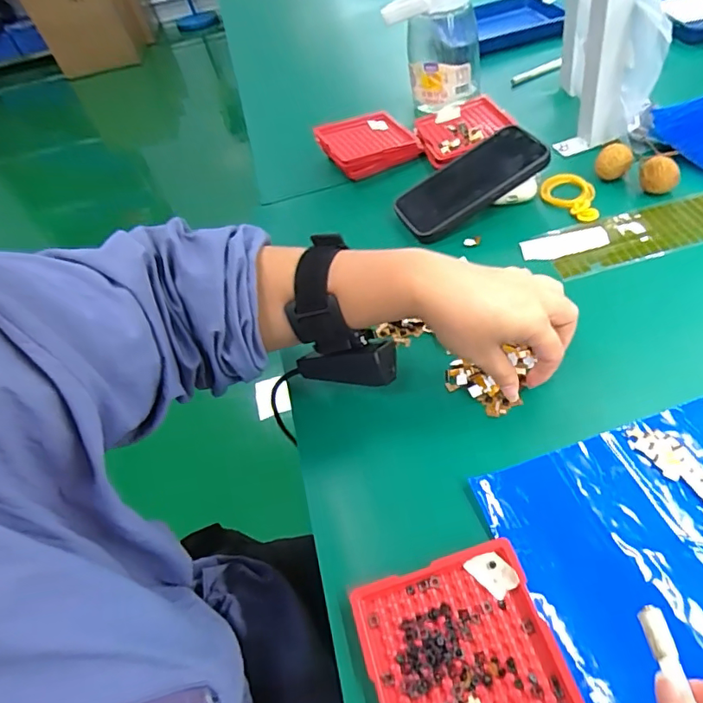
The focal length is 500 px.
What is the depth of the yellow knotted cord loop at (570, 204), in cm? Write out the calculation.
Edge pixels: (541, 184), (599, 217)
Actual span ≈ 7.0 cm
Apparent span = sqrt((599 - 541)^2 + (217 - 184)^2) = 67 px
Depth = focal length * actual span / apparent span = 500 * 7.0 / 67 = 52.2 cm
